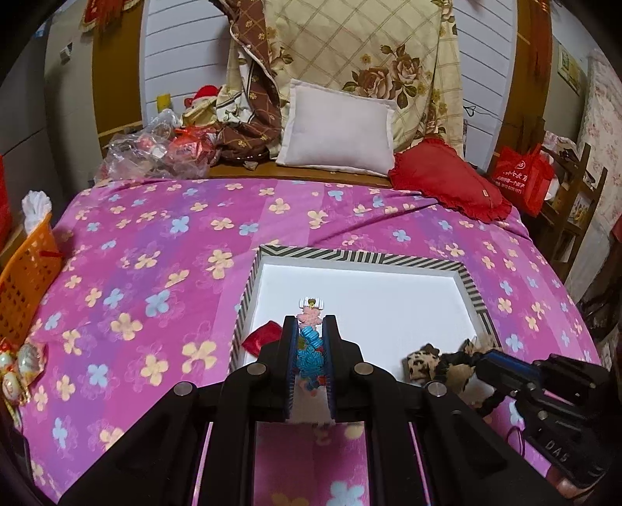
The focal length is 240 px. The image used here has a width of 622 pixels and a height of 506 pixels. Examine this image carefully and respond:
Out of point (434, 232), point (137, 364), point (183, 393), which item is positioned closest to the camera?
point (183, 393)

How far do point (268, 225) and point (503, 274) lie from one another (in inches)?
19.68

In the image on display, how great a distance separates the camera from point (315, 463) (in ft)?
0.542

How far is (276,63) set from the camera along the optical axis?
0.625m

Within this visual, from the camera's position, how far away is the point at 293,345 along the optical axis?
0.100 metres

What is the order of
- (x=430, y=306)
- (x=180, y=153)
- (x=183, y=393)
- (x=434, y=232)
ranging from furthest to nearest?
(x=180, y=153)
(x=434, y=232)
(x=430, y=306)
(x=183, y=393)

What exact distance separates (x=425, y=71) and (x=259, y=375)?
1.007 m

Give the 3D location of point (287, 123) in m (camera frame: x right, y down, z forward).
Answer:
(-0.084, -0.485, 0.739)

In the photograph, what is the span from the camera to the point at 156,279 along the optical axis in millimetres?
309

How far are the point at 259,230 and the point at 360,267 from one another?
0.189 metres

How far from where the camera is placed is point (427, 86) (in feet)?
2.080

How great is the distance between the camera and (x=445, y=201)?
0.573m

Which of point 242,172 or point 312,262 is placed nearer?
point 312,262

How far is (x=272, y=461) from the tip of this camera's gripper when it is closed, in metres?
0.160

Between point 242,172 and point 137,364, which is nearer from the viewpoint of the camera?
point 137,364

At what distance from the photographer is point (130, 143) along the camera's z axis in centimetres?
56.0

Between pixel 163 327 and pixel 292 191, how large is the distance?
1.273ft

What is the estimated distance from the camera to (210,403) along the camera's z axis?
0.067 m

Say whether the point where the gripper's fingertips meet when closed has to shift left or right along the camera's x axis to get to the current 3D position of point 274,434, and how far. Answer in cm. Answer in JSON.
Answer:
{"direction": "left", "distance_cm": 3.6}

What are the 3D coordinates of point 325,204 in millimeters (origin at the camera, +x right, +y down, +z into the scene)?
(30, -118, 484)

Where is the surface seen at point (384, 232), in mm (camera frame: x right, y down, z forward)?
(142, -56, 446)

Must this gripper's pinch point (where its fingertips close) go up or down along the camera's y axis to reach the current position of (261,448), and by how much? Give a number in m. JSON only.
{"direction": "down", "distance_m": 0.142}

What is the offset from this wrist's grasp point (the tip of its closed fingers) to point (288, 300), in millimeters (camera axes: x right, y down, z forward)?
(-30, 16, 176)

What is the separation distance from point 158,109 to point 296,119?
627mm

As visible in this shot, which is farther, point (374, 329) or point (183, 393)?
point (374, 329)

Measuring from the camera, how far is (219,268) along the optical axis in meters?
0.317

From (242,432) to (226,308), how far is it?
0.835 feet
